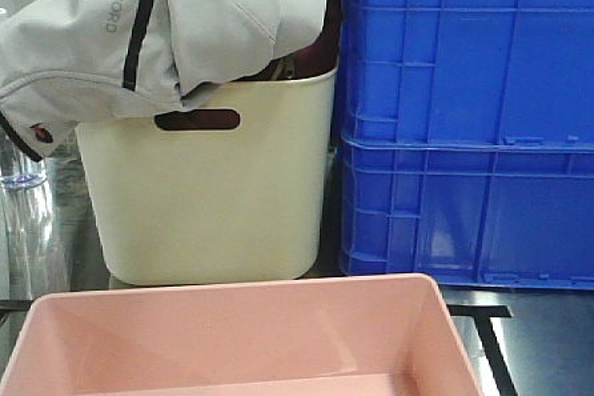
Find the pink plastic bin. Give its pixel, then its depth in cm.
(372, 374), 57.4 cm
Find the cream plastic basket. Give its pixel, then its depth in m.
(229, 186), 0.626 m
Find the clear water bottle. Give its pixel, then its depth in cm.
(21, 171), 87.0 cm
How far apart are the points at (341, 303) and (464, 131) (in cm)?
19.9
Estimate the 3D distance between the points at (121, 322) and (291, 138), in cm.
21.7
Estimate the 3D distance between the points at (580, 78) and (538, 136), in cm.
6.4
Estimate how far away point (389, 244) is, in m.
0.671
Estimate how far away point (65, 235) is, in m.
0.786
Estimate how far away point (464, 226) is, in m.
0.656
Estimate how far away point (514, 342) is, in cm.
62.0
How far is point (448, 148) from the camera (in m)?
0.611
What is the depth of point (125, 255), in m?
0.660
